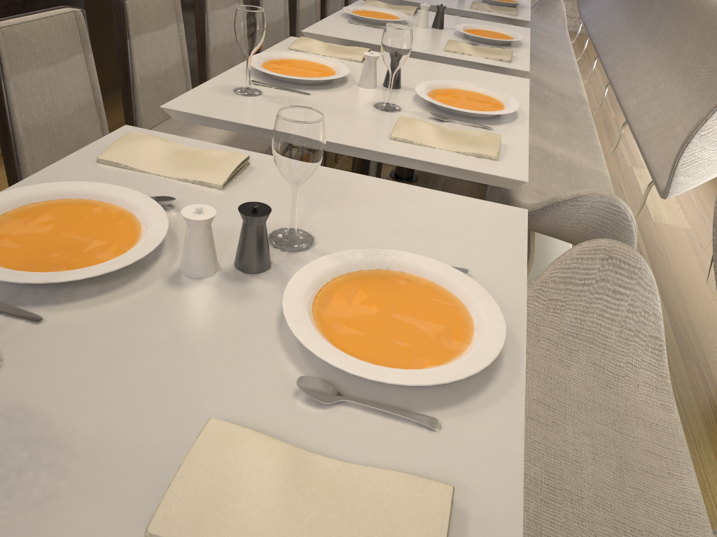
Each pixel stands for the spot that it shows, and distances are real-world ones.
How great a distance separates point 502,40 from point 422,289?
211 cm

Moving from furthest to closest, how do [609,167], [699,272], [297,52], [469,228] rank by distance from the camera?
[609,167] > [699,272] > [297,52] > [469,228]

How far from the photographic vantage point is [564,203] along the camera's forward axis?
5.48 feet

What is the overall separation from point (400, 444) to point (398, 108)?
125 centimetres

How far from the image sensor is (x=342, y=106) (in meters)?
1.76

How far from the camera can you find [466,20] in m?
3.24

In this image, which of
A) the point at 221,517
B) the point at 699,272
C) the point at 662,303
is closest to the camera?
the point at 221,517

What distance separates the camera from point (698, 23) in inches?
96.7

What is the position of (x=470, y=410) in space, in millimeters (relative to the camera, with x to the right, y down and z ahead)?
(140, 209, 774)

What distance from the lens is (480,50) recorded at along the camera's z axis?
8.44ft

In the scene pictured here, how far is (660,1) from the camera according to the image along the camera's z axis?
3160mm

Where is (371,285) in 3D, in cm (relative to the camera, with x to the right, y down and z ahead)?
(2, 7, 95)

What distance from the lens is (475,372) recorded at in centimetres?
79

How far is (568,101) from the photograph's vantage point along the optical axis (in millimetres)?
3276

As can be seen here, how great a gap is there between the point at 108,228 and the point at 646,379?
44.1 inches

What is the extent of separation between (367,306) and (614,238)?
42.8 inches

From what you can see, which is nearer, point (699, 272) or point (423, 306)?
point (423, 306)

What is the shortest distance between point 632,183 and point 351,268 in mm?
3091

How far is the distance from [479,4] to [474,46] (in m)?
1.20

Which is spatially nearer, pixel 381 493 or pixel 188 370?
pixel 381 493

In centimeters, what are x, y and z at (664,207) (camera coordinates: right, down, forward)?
(165, -19, 335)

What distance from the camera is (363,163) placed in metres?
2.02

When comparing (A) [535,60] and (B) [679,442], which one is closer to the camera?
(B) [679,442]
